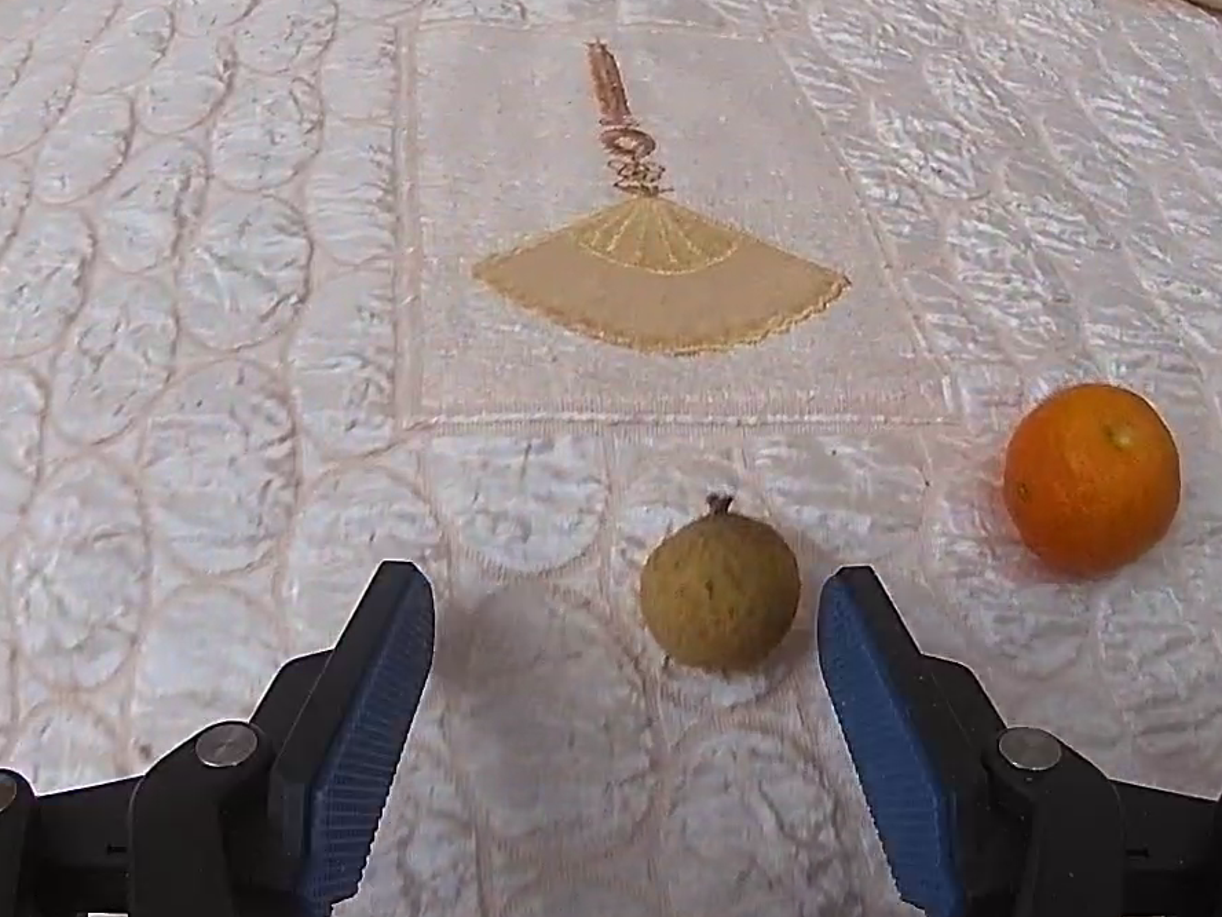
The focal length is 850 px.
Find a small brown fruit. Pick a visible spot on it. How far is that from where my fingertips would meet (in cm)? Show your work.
Where the fingertips would meet: at (619, 604), depth ≈ 13.1 cm
Small brown fruit: at (720, 587), depth ≈ 11.6 cm
Forward = object depth − fingertip depth = 11.6 − 13.1 = -1.5 cm
Right of the fingertips ≈ 1.4 cm
Down from the fingertips ≈ -0.6 cm
Distance = √(forward² + right² + down²) = √((-1.5)² + 1.4² + (-0.6)²) = 2.1 cm
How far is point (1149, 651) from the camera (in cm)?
13.1
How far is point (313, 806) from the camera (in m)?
0.07
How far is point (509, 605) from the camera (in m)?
0.13
